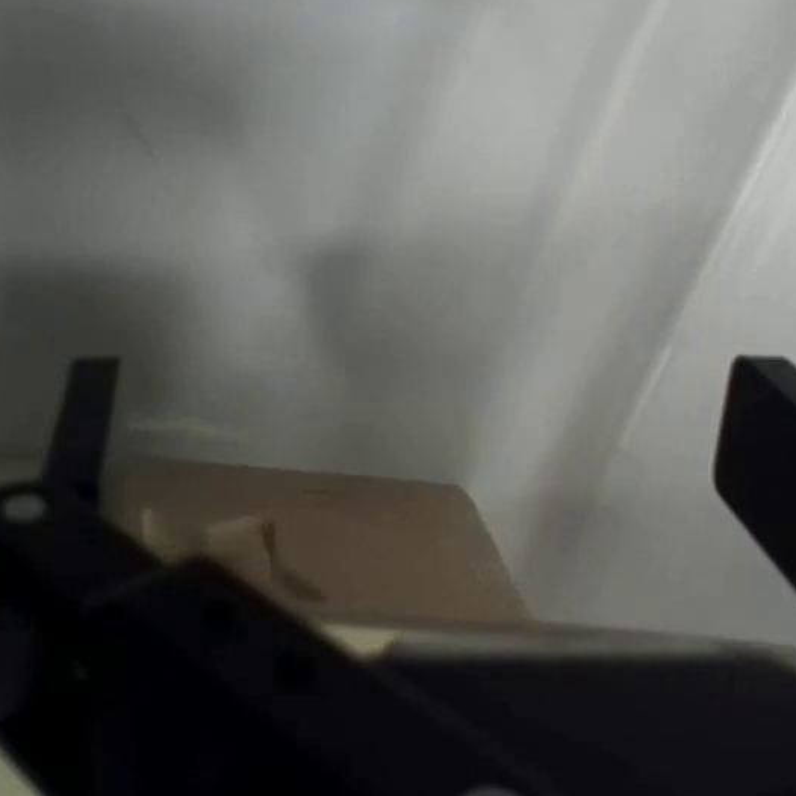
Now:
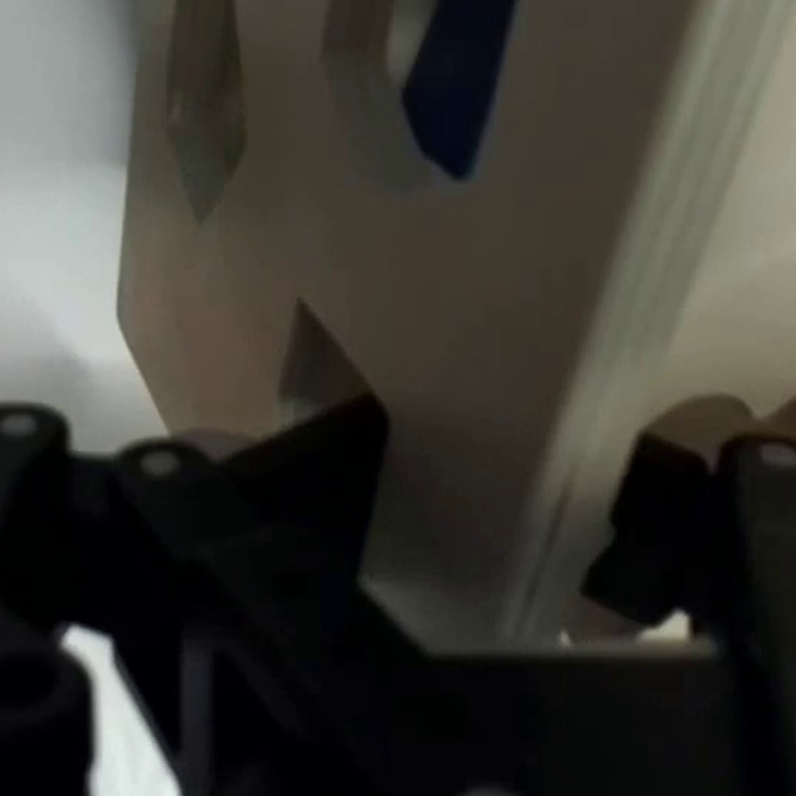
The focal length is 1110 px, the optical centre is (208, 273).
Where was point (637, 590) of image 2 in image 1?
moved
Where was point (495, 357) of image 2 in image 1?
out of view
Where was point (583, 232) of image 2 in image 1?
out of view
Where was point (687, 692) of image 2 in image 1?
on the gripper
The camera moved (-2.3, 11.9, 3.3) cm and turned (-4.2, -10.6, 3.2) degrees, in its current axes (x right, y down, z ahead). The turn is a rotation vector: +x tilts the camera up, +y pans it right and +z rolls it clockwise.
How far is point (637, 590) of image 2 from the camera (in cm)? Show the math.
Match in image 1: it moved, so can't triangulate
Depth by eye: about 11.6 cm
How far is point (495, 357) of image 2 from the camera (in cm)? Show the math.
Match in image 1: out of view, so can't triangulate
Depth by eye: about 11.1 cm
